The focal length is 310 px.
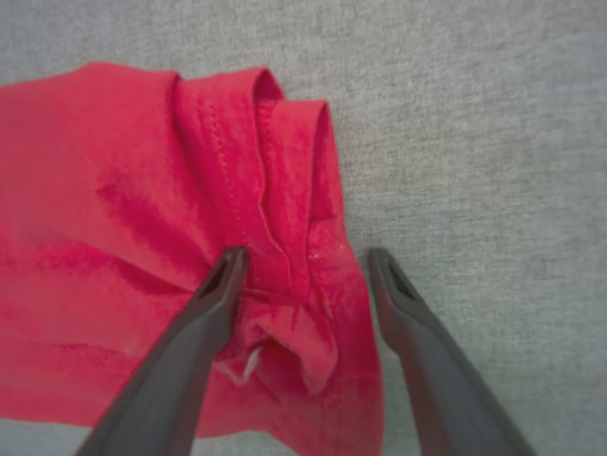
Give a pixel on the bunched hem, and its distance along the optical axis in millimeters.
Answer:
(283, 158), 87 millimeters

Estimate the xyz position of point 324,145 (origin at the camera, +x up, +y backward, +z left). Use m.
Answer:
(0.024, -0.089, -0.006)

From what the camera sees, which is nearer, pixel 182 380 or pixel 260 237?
pixel 182 380

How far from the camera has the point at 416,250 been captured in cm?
9.5

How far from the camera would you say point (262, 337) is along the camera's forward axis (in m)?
0.099

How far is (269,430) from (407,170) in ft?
0.341

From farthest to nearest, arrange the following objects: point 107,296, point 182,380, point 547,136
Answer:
point 107,296 → point 547,136 → point 182,380

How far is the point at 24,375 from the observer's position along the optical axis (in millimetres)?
129

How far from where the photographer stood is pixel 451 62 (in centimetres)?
8.7

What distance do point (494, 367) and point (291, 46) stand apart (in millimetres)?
117

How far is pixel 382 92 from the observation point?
0.092m

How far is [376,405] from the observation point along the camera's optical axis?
102 mm

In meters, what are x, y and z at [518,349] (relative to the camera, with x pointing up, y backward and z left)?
(-0.036, -0.093, -0.064)

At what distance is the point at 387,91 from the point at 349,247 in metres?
0.047

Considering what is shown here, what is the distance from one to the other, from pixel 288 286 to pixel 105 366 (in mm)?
82

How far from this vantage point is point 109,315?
4.25 inches

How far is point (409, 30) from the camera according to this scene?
0.088 meters

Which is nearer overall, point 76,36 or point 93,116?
point 93,116
